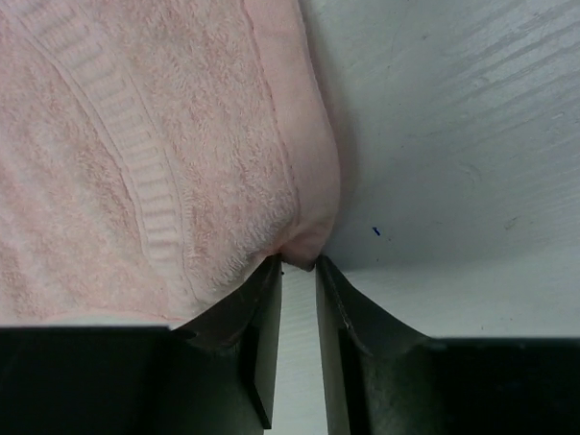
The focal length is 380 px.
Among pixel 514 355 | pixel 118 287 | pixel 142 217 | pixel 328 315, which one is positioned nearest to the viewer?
pixel 514 355

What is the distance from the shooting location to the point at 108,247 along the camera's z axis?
177mm

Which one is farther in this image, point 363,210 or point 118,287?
point 118,287

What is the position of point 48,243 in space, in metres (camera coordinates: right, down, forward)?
(-0.119, 0.013, 0.188)

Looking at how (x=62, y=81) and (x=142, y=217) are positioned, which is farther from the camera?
(x=142, y=217)

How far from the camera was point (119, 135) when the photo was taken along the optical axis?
0.140 meters

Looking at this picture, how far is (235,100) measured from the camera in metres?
0.118

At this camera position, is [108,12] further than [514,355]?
Yes

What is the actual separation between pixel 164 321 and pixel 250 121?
125mm

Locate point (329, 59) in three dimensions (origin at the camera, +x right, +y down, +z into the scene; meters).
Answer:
(0.011, -0.044, 0.106)

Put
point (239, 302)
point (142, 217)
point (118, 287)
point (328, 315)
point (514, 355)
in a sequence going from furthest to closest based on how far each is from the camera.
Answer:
1. point (118, 287)
2. point (142, 217)
3. point (328, 315)
4. point (239, 302)
5. point (514, 355)

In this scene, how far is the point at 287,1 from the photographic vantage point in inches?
3.97

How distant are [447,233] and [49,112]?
15.2 cm

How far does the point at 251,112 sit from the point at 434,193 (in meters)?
0.064

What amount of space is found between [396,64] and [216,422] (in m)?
0.095

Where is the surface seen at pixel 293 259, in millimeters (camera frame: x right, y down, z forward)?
(1, 16, 147)

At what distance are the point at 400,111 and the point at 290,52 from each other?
3.6 cm

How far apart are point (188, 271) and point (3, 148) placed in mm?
92

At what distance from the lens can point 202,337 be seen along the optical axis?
0.237 feet

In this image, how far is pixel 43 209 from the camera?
0.175 m

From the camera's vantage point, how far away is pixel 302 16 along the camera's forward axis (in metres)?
0.102

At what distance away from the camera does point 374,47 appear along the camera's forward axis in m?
0.102

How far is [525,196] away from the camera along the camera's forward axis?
0.113 m
